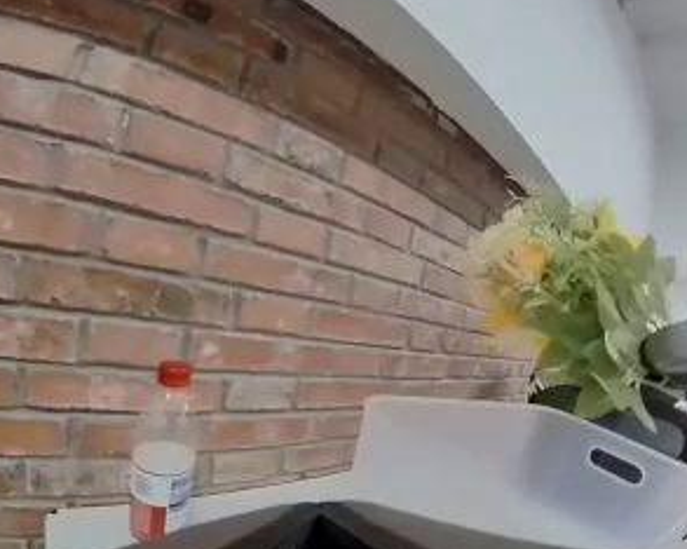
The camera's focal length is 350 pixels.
Prompt: Say how much deeper the red cap at pixel (174, 374) sits than the flowers at pixel (577, 301). Give it in centimeters.
Response: 9.0 cm.

Prompt: For this photo, is the surface at (488, 435) or the surface at (395, 280) closer to the camera?
Response: The surface at (488, 435).

Prompt: Can you tell if the surface at (477, 334) is closer to the camera than the surface at (230, 26)? Reply YES or NO.
Response: NO.

Prompt: If you measured straight from the basket at pixel (559, 468) to the flowers at pixel (577, 301) with a ruler, what would you get in centimeters?
Response: 36.9 cm.

Prompt: How far apart are the surface at (395, 280) and the red cap at pixel (174, 374) in real space, point to point in centimeters?
Response: 41.6 cm.

